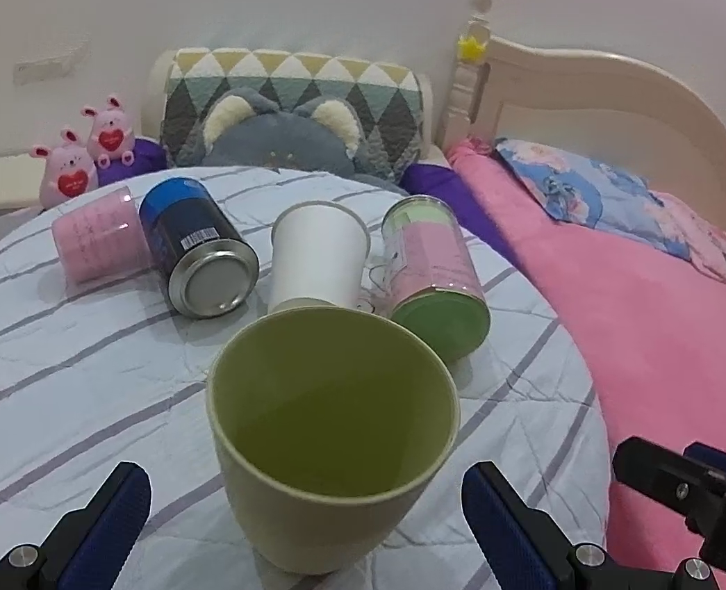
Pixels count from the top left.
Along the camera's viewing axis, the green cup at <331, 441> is eighteen centimetres out.
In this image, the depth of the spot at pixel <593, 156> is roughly one hundred thirty centimetres.
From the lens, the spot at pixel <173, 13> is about ninety-five centimetres away.
